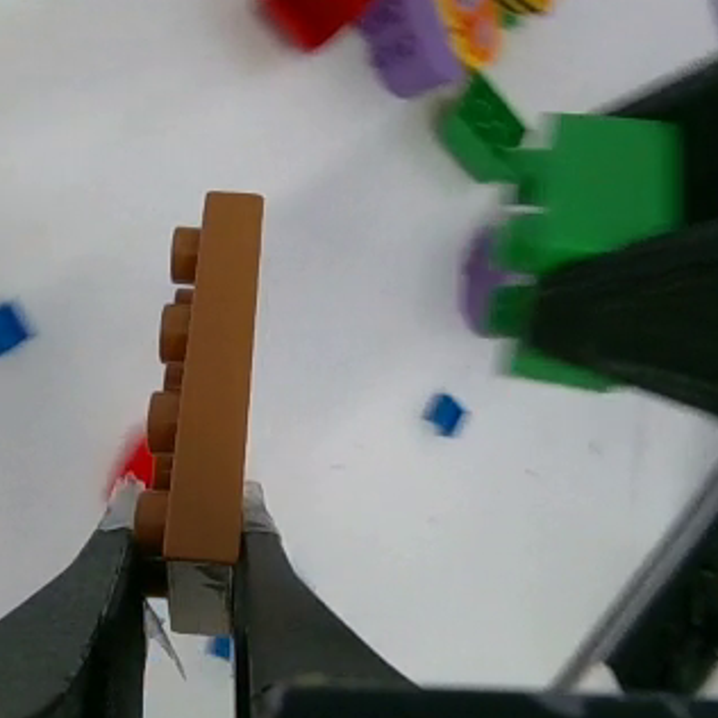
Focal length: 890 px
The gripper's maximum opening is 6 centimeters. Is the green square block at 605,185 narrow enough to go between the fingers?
Yes.
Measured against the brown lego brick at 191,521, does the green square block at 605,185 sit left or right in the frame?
Right.
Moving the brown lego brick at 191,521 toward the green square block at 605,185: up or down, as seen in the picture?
Up.
